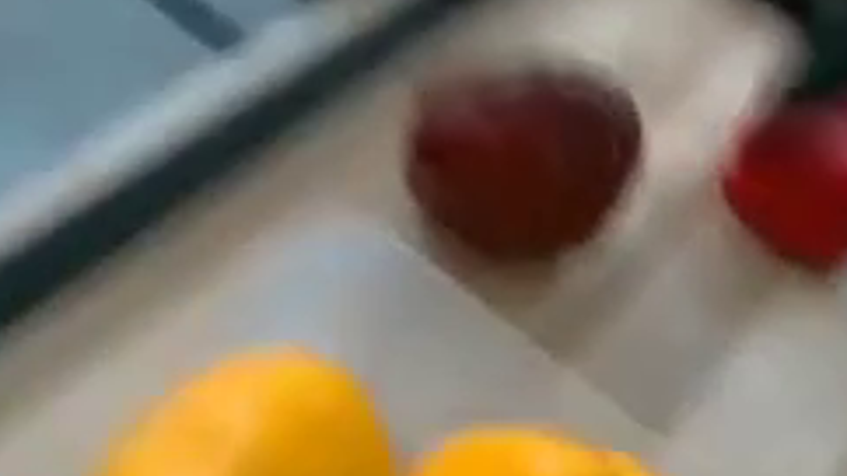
Question: Consider the maroon apple. Is the red pepper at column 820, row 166 to its right or its left in the image?
Answer: Right.

Question: Is the maroon apple too wide for gripper fingers that max out at 30 mm? (yes/no)
Answer: Yes.

